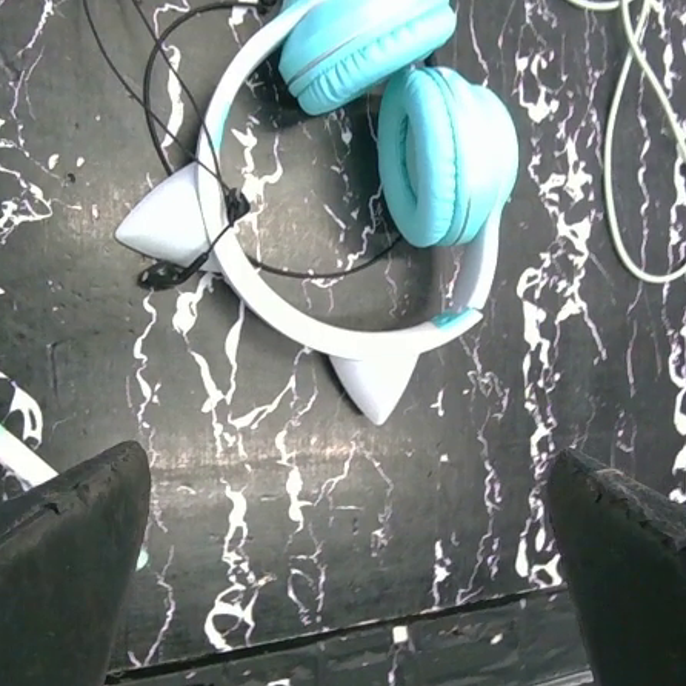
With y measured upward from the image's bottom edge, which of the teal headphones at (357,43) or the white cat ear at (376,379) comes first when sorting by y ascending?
the white cat ear
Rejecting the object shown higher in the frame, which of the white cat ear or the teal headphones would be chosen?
the white cat ear
